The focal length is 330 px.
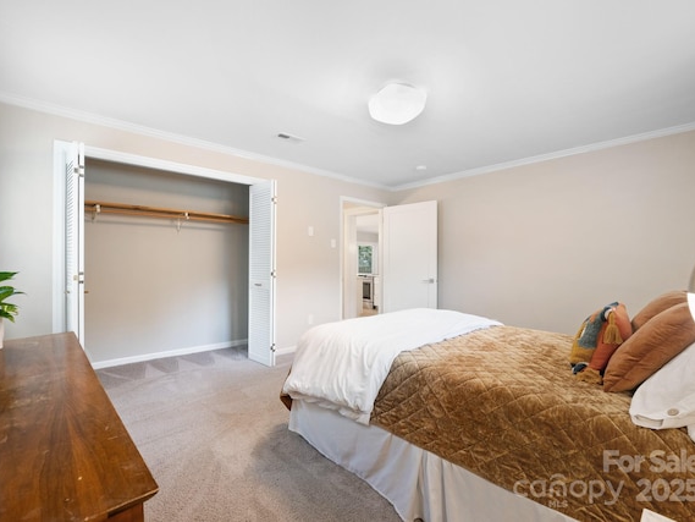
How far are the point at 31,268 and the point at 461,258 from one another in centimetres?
460

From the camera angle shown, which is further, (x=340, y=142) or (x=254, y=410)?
(x=340, y=142)

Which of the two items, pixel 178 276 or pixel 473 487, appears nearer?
pixel 473 487

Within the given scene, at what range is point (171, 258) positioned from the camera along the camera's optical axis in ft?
13.0

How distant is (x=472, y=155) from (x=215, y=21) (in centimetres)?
308

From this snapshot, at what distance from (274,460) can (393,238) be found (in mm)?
3727

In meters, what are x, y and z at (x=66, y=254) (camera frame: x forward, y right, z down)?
(2.62, -2.32, -0.05)

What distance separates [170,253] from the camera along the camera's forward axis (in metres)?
3.97

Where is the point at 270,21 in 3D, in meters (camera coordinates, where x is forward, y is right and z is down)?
(1.74, -0.42, -1.29)

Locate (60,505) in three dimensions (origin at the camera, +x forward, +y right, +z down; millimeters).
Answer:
(531, -482, 410)

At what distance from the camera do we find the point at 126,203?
144 inches

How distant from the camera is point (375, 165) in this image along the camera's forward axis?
4313 millimetres

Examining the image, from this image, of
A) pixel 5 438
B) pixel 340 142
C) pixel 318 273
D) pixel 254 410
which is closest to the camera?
pixel 5 438

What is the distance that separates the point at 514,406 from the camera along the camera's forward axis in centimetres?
129

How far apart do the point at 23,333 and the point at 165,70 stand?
2.31 m

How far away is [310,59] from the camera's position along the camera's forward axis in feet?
6.72

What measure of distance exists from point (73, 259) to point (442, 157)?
148 inches

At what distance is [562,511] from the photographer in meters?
1.15

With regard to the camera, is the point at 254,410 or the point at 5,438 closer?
the point at 5,438

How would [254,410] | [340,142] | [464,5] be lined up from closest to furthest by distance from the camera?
1. [464,5]
2. [254,410]
3. [340,142]

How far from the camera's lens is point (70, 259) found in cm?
248

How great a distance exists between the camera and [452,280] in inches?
184

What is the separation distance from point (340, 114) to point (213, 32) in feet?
3.97
